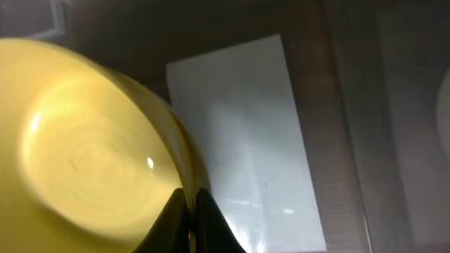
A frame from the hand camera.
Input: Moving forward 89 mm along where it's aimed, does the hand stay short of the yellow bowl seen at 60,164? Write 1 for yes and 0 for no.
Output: 0
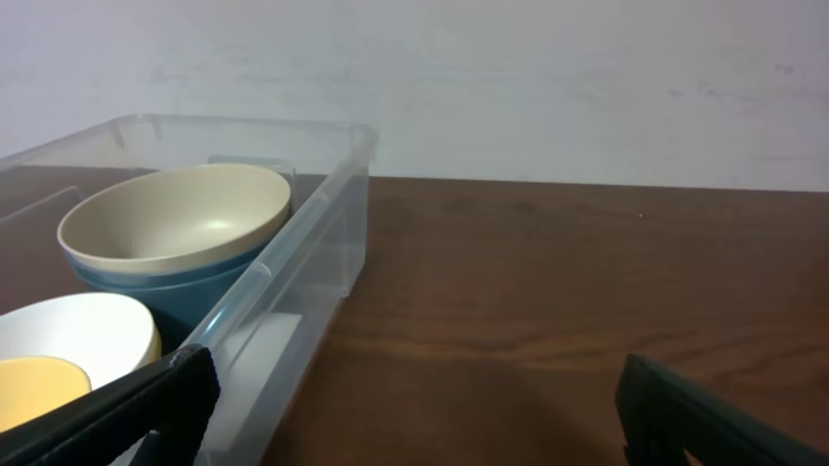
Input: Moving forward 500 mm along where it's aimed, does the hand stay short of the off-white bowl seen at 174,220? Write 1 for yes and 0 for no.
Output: 0
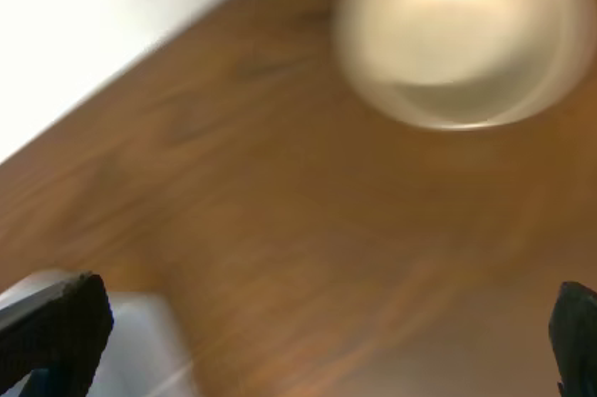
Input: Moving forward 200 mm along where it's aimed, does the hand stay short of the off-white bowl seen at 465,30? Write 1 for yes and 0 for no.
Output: 1
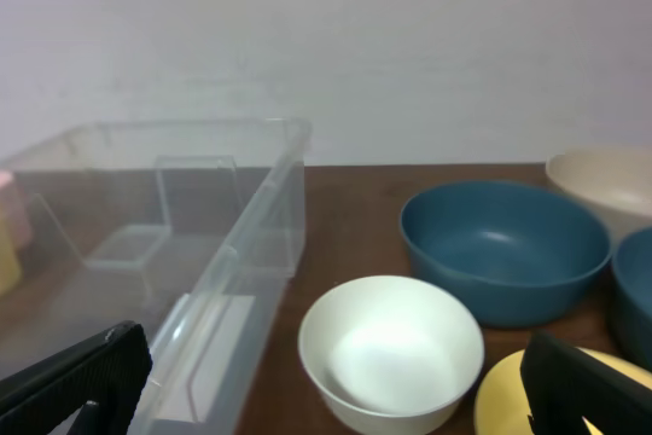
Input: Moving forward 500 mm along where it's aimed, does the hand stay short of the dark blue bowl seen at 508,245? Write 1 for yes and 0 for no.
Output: 0
